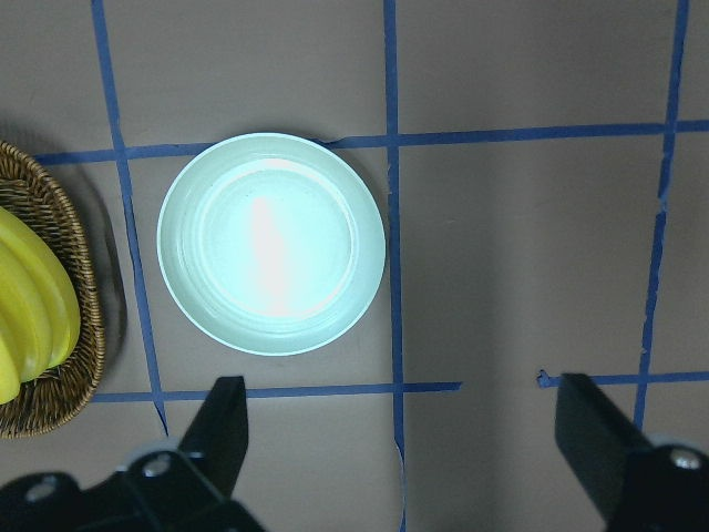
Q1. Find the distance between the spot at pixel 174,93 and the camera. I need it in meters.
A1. 0.438 meters.

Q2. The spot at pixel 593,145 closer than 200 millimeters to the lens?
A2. No.

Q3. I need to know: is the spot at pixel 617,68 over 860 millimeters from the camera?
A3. No.

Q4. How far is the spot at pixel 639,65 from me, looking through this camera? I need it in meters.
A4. 0.430 meters.

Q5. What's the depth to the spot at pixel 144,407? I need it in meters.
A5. 0.519 meters.

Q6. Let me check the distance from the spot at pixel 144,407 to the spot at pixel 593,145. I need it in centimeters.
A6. 49.0 centimeters.

